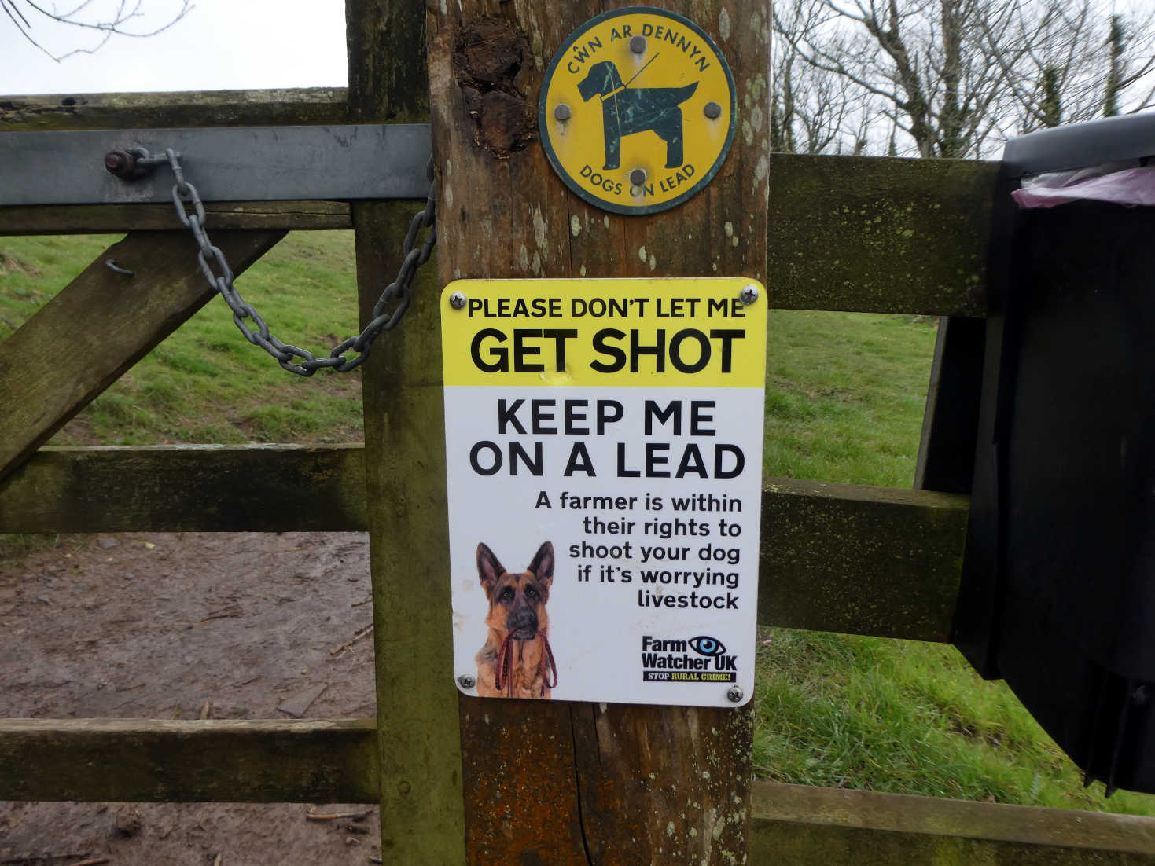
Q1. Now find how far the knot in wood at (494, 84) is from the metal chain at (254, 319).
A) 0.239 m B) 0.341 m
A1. A

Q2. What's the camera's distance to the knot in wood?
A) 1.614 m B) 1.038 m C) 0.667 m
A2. C

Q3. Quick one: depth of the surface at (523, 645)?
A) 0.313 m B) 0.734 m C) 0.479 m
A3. B

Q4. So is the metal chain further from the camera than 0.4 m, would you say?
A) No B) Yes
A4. B

